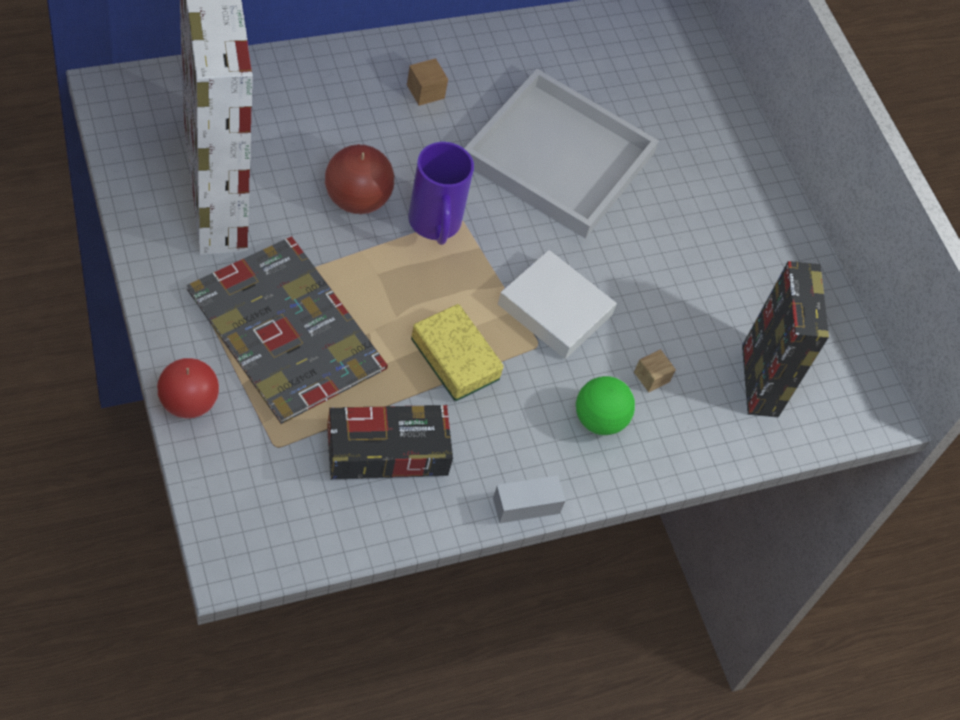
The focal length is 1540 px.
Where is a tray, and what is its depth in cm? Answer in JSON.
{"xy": [560, 152], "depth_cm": 194.7}
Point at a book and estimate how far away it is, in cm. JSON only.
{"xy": [286, 329], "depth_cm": 174.1}
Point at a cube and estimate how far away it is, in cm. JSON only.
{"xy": [654, 370], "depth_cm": 176.1}
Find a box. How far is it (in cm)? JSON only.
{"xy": [785, 339], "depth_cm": 166.8}
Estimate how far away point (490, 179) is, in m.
1.910
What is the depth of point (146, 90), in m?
1.907
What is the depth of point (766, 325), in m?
1.743
